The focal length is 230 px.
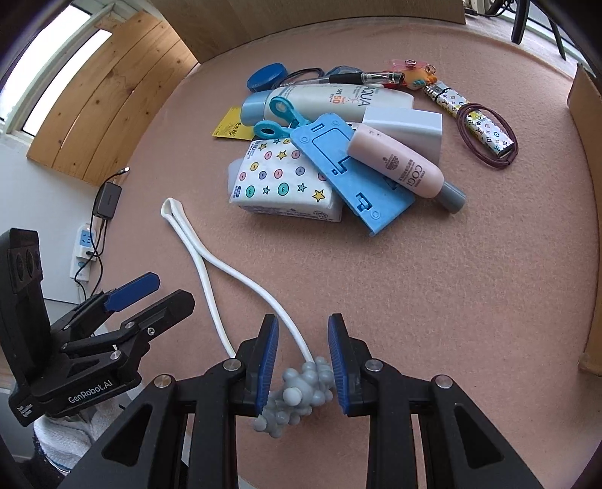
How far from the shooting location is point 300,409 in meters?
0.100

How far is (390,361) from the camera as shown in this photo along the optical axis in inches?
4.49

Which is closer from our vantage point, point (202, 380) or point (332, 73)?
point (202, 380)

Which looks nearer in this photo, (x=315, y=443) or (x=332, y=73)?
(x=315, y=443)

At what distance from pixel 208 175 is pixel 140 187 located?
0.592ft

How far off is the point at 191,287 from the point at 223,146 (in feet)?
0.481

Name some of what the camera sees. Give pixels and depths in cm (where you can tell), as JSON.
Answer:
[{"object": "cardboard box", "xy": [594, 157]}, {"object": "pink felt table", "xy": [452, 301], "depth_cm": 10.7}]

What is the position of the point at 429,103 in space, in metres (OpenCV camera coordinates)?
(0.100, -0.124, 0.131)

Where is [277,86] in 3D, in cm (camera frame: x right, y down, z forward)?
(-2.7, -18.8, 19.7)

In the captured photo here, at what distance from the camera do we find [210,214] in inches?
7.69

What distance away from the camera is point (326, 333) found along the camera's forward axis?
133 mm

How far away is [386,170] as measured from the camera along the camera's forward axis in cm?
10.9

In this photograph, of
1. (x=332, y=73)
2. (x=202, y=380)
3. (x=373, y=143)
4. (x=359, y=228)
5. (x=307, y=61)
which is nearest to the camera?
(x=202, y=380)

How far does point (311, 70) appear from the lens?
190 millimetres

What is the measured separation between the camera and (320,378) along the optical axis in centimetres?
11.1

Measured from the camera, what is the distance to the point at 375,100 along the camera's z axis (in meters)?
0.125

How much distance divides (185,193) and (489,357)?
0.295 m

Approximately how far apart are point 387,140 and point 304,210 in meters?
0.063
